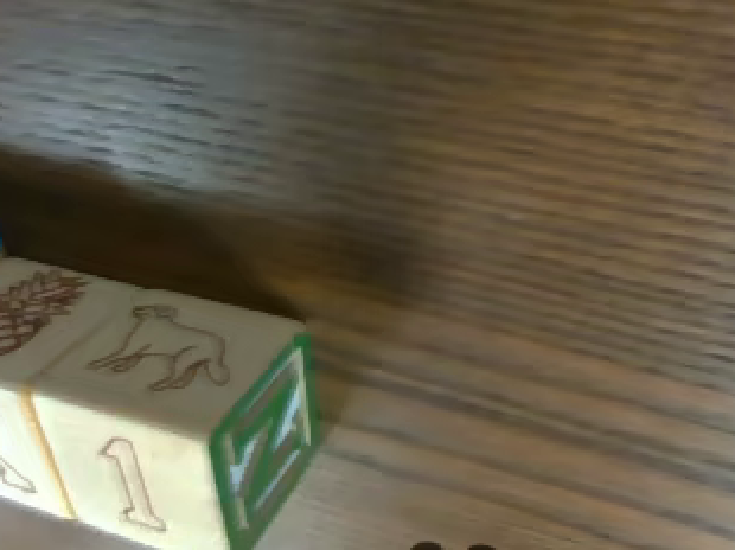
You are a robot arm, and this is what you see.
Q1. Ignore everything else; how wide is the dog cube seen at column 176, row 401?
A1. 43 millimetres

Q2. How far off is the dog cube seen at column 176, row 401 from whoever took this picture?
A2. 108 millimetres

